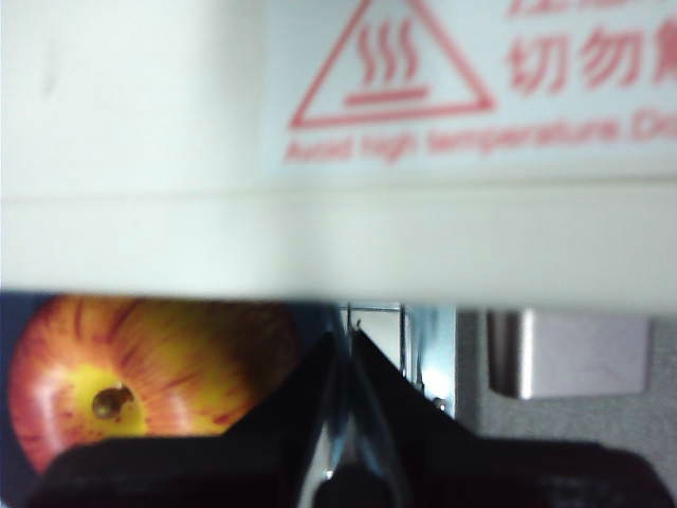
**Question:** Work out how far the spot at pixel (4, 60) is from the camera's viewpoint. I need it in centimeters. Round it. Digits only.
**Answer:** 6

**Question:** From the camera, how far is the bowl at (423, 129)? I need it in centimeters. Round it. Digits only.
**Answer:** Not in the image.

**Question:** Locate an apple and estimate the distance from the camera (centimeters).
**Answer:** (128, 386), 11 cm

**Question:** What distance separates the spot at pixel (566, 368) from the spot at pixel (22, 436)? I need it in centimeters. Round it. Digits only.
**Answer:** 13

